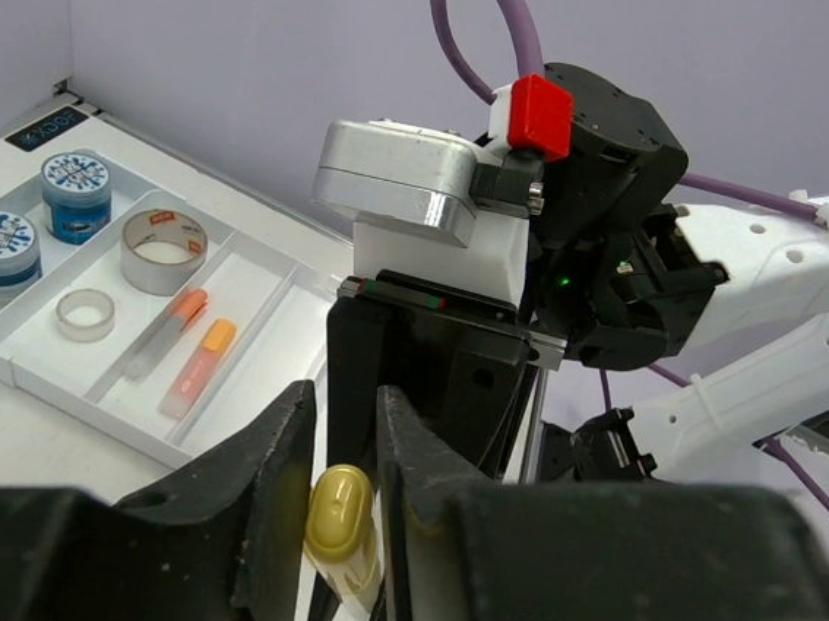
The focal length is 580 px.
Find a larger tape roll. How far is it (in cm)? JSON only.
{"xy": [164, 247], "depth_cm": 62.7}
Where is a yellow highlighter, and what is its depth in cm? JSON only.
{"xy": [339, 523], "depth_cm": 12.3}
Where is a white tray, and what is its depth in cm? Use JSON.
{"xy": [278, 301], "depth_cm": 64.0}
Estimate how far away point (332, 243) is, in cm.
74.4
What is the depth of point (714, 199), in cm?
58.1
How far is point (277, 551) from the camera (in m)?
0.103
